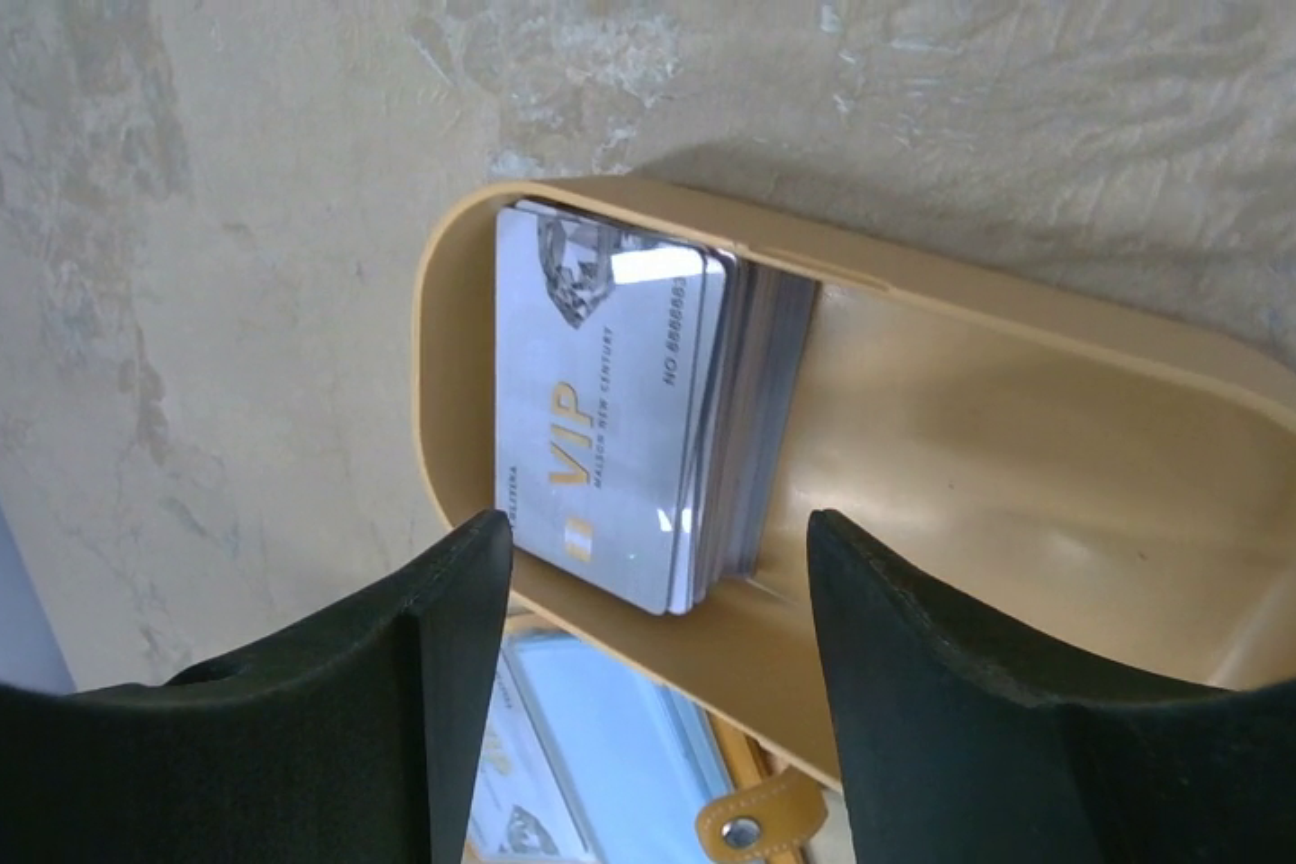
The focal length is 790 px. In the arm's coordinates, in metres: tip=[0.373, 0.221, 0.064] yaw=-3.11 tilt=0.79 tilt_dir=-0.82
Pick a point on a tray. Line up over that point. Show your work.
Tray: at (1098, 467)
Spot straight below the gripper: (720, 485)
Error right in the picture ≈ 0.069 m
Error up in the picture ≈ 0.010 m
Picture right, in the arm's axes = (cos(yaw), sin(yaw)) = (cos(-3.11), sin(-3.11)) = (-1.000, -0.032)
Picture up, in the arm's axes = (-sin(yaw), cos(yaw)) = (0.032, -1.000)
Move = error right × picture right + error up × picture up = 0.069 × (-1.000, -0.032) + 0.010 × (0.032, -1.000) = (-0.069, -0.012) m
Target = tip + move = (0.373, 0.221) + (-0.069, -0.012) = (0.304, 0.209) m
Length of the move = √((-0.069)² + (-0.012)²) = 0.070 m
Lined up to begin with (within 0.02 m)? 0.070 ≥ 0.02, so no
